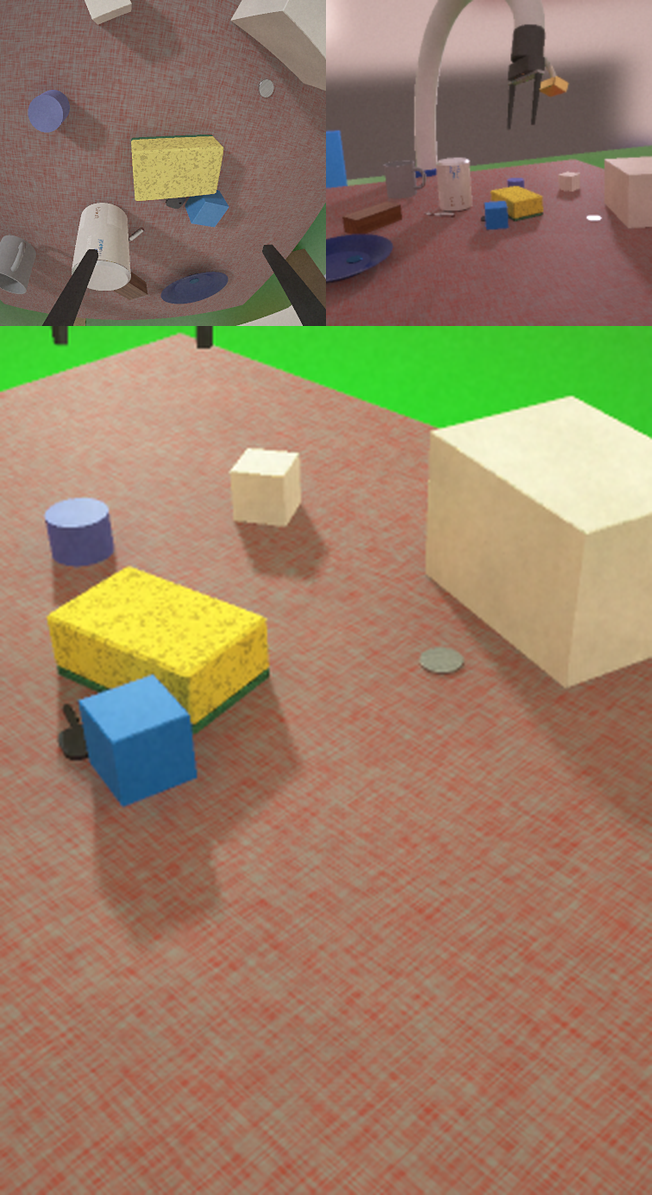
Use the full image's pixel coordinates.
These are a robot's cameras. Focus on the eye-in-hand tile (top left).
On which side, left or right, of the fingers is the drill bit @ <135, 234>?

Looks like left.

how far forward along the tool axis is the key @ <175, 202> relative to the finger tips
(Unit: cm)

Something like 19.8 centimeters.

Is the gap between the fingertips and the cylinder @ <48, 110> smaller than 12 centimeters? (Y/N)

N

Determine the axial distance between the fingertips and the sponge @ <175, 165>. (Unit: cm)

Looks like 13.8 centimeters.

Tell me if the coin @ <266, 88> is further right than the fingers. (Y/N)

Y

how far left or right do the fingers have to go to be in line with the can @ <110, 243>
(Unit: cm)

It comes to 7.6 centimeters to the left.

